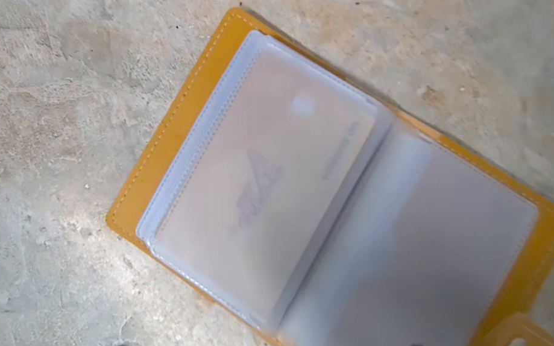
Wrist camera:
How far does the camera sit from the pale gold credit card at 259,181?
Answer: 16.6 centimetres
Tell me the distance from the viewpoint to the card holder at 334,212.
Answer: 16.7 centimetres
distance from camera to pixel 474,302?
Answer: 16.8 centimetres
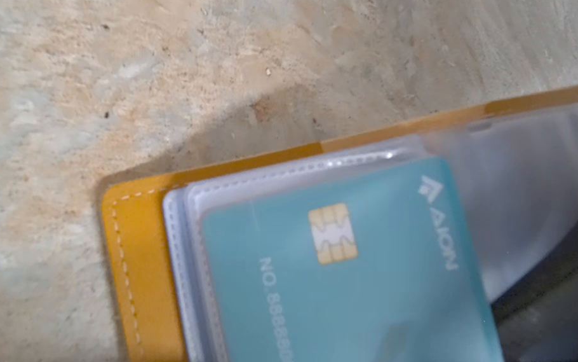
How far does the camera sit from the mustard-yellow cover at 138,291?
Answer: 9.1 centimetres
Tell me the distance from the viewpoint to the teal chip credit card at 342,324.
Answer: 9.3 centimetres
distance from camera to pixel 321,302?
Answer: 9.2 centimetres
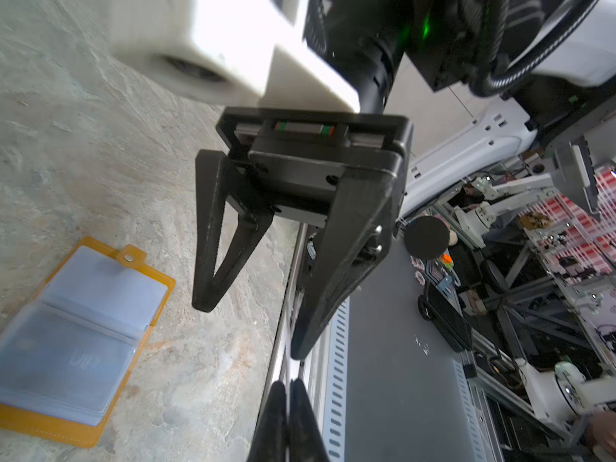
How far does the camera sit from the open card holder at 30,424?
Answer: 17.2 centimetres
Tell me the distance from the viewpoint to pixel 34,67.
Answer: 32.5 centimetres
distance from camera to pixel 466,30?
Answer: 15.0 centimetres
